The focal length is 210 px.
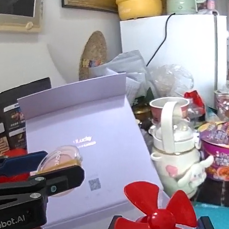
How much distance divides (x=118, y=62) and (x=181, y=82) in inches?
9.29

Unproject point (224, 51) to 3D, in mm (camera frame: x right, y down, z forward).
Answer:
(473, -316, 828)

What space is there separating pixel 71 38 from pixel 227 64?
687 millimetres

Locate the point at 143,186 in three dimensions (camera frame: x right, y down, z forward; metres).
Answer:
(0.016, 0.040, 0.112)

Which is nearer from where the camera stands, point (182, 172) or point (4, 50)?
point (182, 172)

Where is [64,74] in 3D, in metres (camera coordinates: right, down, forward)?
(-0.194, -0.156, 0.771)

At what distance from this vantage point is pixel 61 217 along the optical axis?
0.303 m

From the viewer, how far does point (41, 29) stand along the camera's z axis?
25.96 inches

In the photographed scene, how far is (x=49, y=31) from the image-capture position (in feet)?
2.298

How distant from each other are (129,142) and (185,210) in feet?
0.933

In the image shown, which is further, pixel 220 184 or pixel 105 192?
pixel 220 184

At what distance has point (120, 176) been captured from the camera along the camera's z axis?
0.343 meters

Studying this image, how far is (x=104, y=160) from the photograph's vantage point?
1.186 ft

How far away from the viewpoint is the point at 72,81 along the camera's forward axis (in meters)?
0.808

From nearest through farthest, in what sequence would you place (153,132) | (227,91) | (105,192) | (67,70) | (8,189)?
(8,189), (105,192), (153,132), (227,91), (67,70)

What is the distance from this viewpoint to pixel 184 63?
90.6cm

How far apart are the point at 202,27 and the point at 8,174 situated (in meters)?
0.930

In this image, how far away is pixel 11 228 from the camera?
0.309ft

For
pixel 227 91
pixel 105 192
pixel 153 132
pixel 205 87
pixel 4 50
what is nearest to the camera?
pixel 105 192

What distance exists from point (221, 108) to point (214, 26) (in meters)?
0.411

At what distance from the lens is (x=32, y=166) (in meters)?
0.201

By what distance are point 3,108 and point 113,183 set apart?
0.290 meters
